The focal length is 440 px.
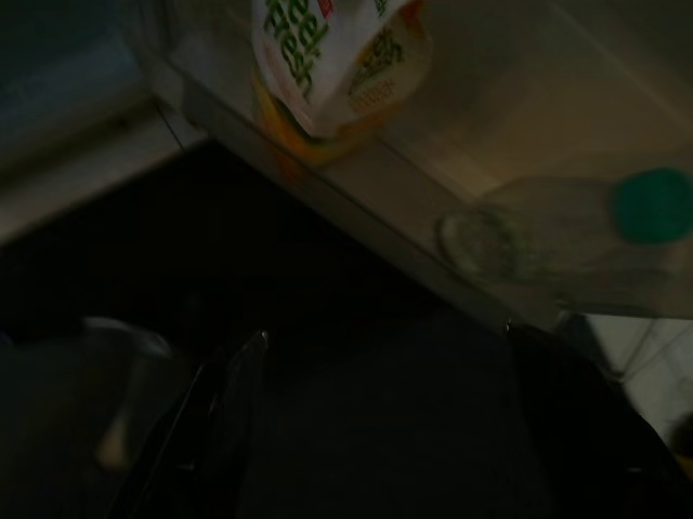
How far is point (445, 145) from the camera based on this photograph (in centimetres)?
31.4

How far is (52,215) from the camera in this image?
542 mm

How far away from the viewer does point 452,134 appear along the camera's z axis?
30.9 centimetres

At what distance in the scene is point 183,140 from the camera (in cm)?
58.5

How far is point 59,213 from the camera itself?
1.785 feet

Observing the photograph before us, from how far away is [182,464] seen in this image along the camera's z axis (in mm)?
69

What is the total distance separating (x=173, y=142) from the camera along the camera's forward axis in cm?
58.1

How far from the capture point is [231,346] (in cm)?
9.4

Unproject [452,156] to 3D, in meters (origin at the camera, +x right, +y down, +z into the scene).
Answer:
(0.075, -0.070, 0.316)

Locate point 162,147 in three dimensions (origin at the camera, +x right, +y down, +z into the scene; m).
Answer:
(-0.244, -0.139, 0.578)

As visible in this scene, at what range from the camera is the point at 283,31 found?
0.561ft
